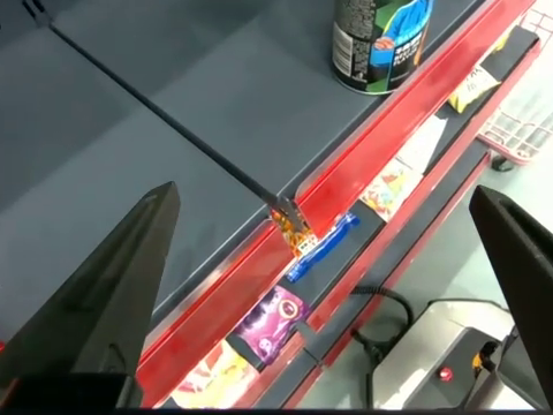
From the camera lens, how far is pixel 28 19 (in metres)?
0.347

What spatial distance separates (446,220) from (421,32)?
107.0 centimetres

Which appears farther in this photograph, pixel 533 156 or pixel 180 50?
pixel 533 156

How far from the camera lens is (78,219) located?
256 millimetres

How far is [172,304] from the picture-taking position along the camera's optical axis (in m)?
0.220

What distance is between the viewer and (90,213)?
25.7 cm

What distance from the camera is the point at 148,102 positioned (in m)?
0.301

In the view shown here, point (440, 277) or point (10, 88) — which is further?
point (440, 277)

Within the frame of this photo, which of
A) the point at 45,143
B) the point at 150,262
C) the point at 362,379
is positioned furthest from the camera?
the point at 362,379

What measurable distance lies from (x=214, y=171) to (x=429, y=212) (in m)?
1.002

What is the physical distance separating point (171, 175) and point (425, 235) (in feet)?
3.234

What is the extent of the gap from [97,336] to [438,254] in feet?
3.991

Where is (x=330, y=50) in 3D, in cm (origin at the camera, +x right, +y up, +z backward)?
(4.3, 12.6, -30.4)

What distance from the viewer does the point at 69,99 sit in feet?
1.014

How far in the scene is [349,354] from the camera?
3.434ft

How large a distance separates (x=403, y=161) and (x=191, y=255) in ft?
1.901

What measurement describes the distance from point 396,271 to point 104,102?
3.049 ft

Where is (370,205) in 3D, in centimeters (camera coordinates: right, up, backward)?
(17.1, 0.2, -68.1)

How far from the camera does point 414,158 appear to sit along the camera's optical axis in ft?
2.362

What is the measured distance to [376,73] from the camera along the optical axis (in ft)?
0.860

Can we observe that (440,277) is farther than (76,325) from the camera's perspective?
Yes

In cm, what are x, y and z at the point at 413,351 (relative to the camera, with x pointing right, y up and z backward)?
(32.2, -33.9, -86.9)

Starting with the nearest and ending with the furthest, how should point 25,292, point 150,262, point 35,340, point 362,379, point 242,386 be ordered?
point 35,340 → point 150,262 → point 25,292 → point 242,386 → point 362,379
